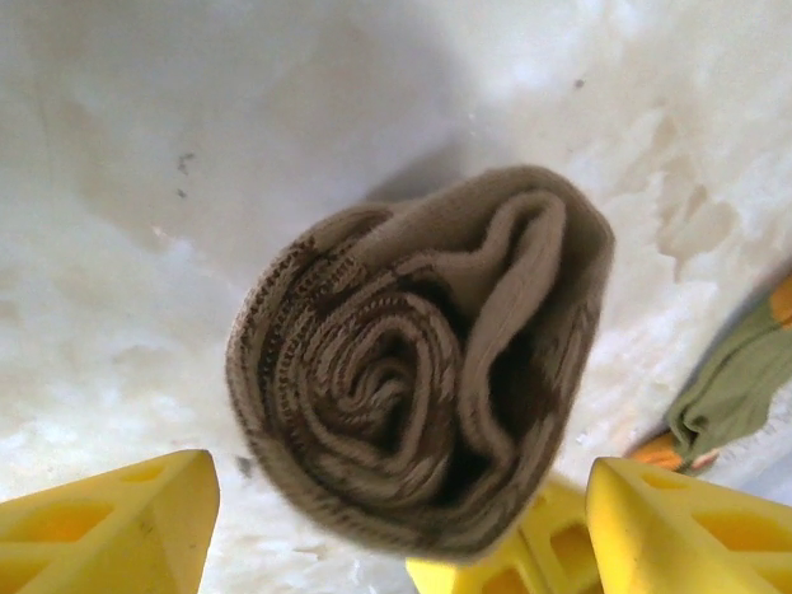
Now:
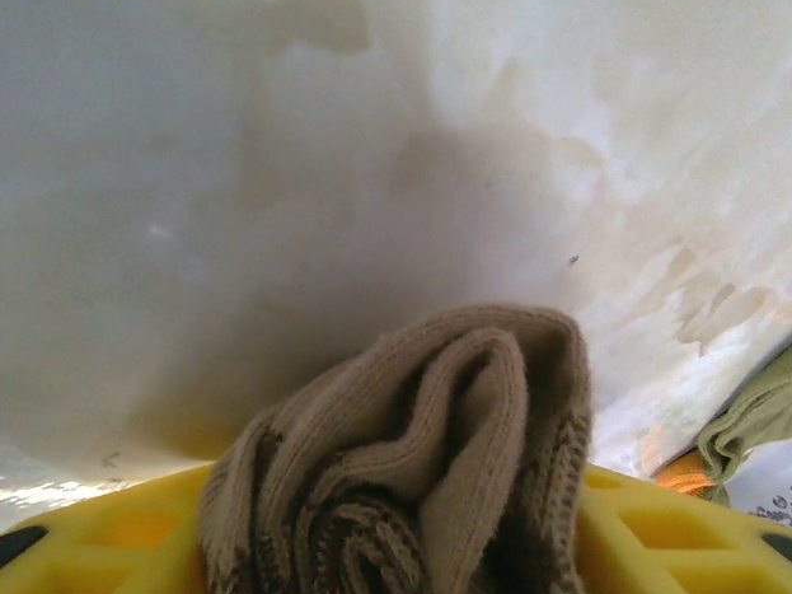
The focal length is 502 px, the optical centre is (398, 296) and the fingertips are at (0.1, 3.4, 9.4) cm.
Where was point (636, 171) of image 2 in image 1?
out of view
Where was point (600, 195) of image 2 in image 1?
[605, 12]
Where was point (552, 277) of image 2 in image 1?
[559, 98]
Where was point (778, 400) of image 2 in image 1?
[743, 374]
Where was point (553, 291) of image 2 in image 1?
[559, 117]
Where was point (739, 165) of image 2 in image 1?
[714, 29]
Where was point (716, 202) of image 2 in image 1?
[695, 67]
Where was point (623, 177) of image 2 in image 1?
out of view
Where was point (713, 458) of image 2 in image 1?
[682, 433]
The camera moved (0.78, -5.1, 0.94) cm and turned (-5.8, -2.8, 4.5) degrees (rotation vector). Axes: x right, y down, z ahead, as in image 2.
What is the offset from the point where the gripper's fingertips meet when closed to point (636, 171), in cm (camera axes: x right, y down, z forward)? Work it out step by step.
Same point in image 1: out of view, so can't triangulate
Depth by eye ~ 7.7 cm
Right of the camera = (x - centre x) * depth / focal length = (636 - 398) * 7.7 / 502 = 3.7 cm
Down from the camera = (y - centre y) * depth / focal length = (171 - 296) * 7.7 / 502 = -1.9 cm
Offset = (right, down, depth) - fingertips = (3.7, -1.9, 7.7) - (0.1, 3.4, 9.4) = (3.6, -5.3, -1.7) cm
Is that point where the fingertips would close? no
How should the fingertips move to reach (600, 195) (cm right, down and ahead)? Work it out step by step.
Same point in image 1: (605, 12)
Lens distortion: small
With the camera's turn undone = (605, 12) rotated by (5.8, 2.8, -4.5) degrees = (623, -85)
Shift in y = -85 - 195 = -280 px
Pixels from centre = -85 - 296 = -381 px
Depth = (focal length * move down - pixels from centre * move ahead) / shift = (502 * (-5.1) - (-381) * 0.94) / (-280) = (-2560.2 - (-358.14)) / (-280) = -2202.06 / (-280) = 7.9 cm
Right of the camera = (x - centre x) * depth / focal length = (600 - 398) * 7.9 / 502 = 3.2 cm
Down from the camera = (y - centre y) * depth / focal length = (195 - 296) * 7.9 / 502 = -1.6 cm
Offset = (right, down, depth) - fingertips = (3.2, -1.6, 7.9) - (0.1, 3.4, 9.4) = (3.1, -5.0, -1.5) cm
Is that point where the fingertips would close? no
